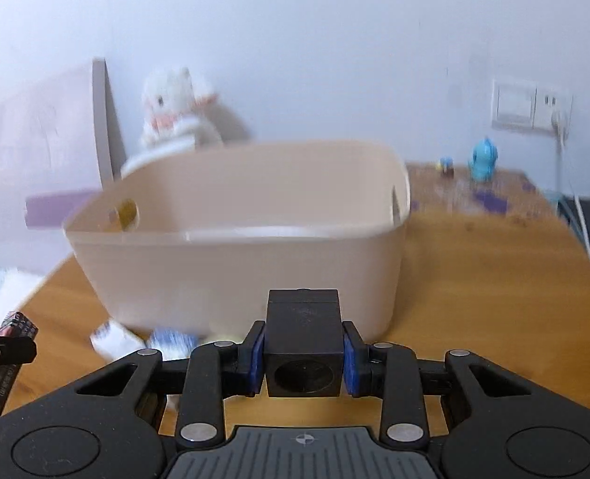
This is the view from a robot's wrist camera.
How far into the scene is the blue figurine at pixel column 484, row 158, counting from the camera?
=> That's 0.516 m.
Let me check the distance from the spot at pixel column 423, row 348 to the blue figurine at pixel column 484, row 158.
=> About 0.399 m.
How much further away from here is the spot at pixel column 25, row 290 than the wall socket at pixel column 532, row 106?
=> Roughly 0.323 m.
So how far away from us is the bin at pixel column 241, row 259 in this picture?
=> I'd say 0.220 m.
